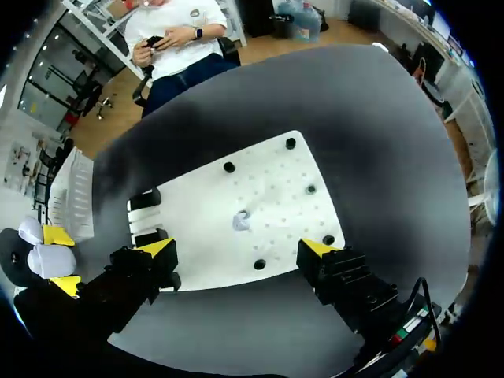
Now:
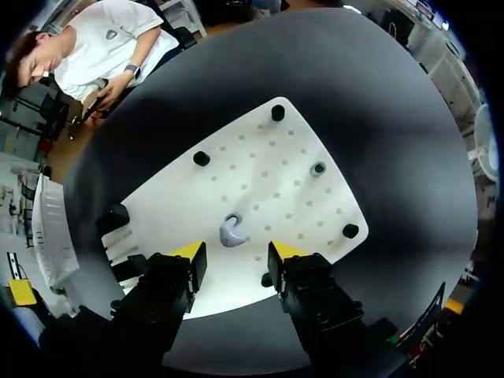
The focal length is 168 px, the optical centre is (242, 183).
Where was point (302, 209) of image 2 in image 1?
[294, 217]
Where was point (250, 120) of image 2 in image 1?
[269, 145]
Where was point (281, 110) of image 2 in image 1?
[293, 142]
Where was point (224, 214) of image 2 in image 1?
[237, 209]
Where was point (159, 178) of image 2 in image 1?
[193, 175]
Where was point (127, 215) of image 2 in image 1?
[159, 198]
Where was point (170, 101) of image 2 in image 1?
[210, 116]
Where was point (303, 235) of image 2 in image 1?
[292, 236]
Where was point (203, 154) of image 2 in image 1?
[231, 164]
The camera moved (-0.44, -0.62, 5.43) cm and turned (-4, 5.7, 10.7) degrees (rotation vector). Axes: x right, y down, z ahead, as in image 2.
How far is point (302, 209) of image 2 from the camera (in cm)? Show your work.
In image 1: (294, 217)
Lens distortion: small
With the camera's turn undone = (294, 217) rotated by (4, -5.7, -10.7) degrees = (280, 196)
Disparity in x = 280 - 302 = -22 px
Pixels from centre = 280 - 242 = 38 px
Depth = (focal length * move right - pixels from centre * move ahead) / disparity = (168 * (-0.44) - 38 * 5.43) / (-22) = (-73.92 - 206.34) / (-22) = -280.26 / (-22) = 12.7 cm
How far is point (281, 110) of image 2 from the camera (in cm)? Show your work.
In image 1: (293, 142)
Lens distortion: too large to triangulate
Estimated depth ≈ 13.3 cm
